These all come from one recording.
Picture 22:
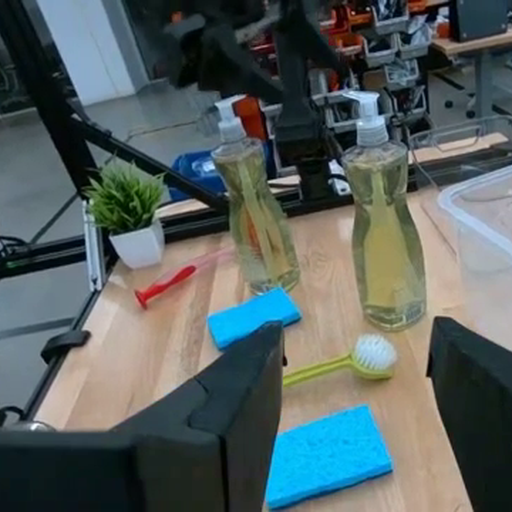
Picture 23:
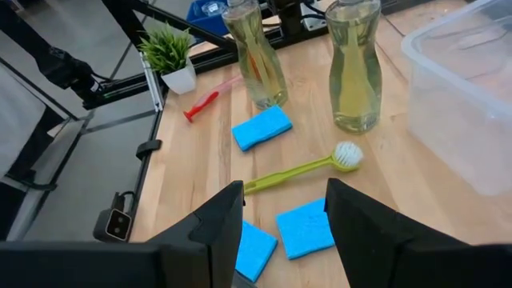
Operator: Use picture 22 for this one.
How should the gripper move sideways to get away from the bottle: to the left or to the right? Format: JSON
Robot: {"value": "left"}
